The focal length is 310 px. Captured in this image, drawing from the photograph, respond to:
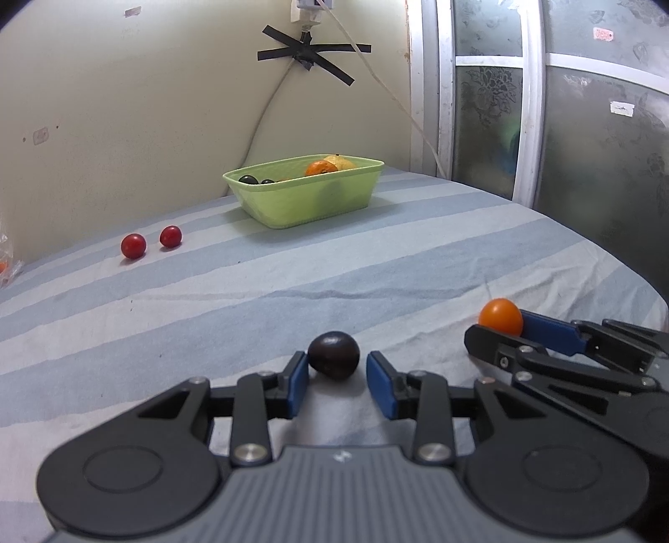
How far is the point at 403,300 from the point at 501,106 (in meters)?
0.499

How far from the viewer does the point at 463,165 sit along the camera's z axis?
0.603 m

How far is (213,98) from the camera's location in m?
0.420

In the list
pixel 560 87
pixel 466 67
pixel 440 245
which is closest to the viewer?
pixel 440 245

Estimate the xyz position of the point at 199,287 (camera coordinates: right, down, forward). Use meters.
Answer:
(-0.115, 0.000, 0.229)

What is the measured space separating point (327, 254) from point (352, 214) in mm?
97

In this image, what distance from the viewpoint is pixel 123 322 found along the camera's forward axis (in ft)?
0.635

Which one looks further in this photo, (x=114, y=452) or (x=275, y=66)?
(x=275, y=66)

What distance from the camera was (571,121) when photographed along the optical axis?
1.055 ft

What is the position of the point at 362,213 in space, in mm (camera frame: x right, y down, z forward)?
(22, -85, 347)

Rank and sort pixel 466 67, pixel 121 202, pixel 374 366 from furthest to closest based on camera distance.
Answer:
pixel 466 67
pixel 121 202
pixel 374 366

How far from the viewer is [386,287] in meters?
0.224

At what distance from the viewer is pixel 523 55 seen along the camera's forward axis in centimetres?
32.3

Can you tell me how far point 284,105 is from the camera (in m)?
0.485

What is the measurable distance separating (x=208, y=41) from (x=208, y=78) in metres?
0.073

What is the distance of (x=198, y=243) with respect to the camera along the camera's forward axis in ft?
1.008

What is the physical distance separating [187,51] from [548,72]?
1.888 ft

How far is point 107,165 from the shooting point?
1.237ft

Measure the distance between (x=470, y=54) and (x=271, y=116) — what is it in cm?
41.6

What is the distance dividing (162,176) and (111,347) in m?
0.385

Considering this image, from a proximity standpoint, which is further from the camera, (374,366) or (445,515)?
(374,366)

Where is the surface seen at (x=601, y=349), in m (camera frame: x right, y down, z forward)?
(0.141, 0.034, 0.124)

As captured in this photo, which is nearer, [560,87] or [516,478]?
[516,478]
